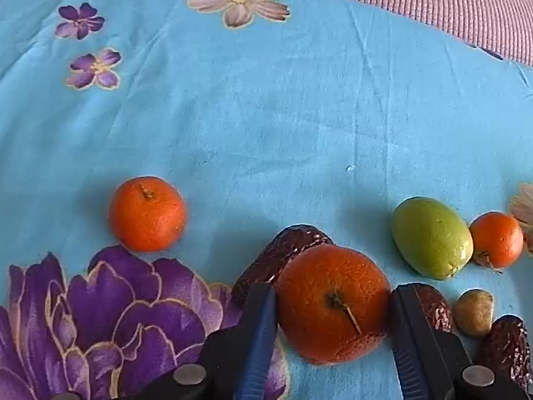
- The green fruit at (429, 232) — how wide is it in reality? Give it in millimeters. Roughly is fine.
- 50 mm
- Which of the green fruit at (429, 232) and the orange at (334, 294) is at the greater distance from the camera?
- the green fruit
